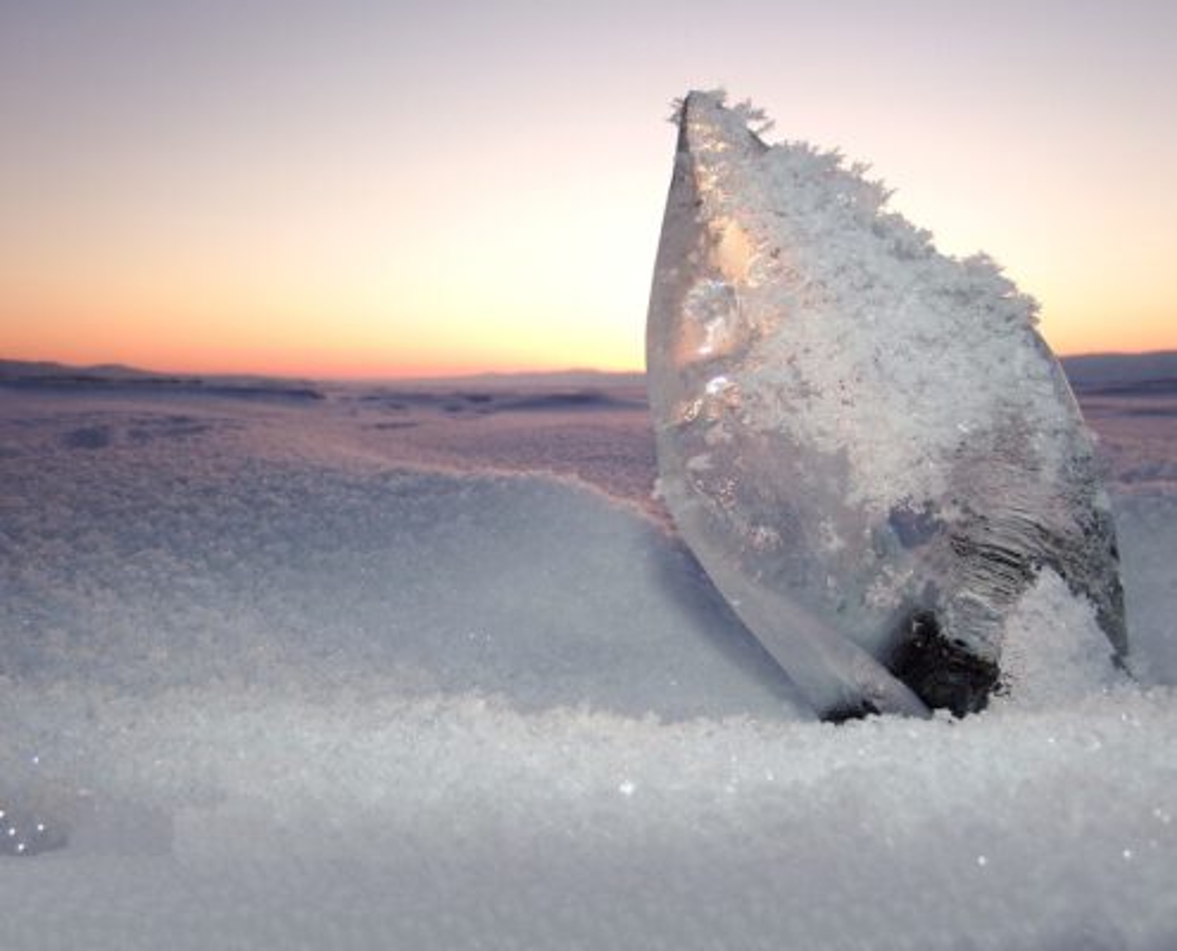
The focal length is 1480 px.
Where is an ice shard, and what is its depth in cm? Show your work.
Location: (857, 426)
Opposite edges: (685, 98), (995, 688)
Apparent size = sqrt((995 - 685)^2 + (688 - 98)^2) = 666 px
True size: about 30.0 cm
Distance = focal length * true size / apparent size = 1480 * 30.0 / 666 = 66.7 cm
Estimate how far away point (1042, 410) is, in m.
0.67
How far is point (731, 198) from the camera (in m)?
0.68
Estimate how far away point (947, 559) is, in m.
0.66
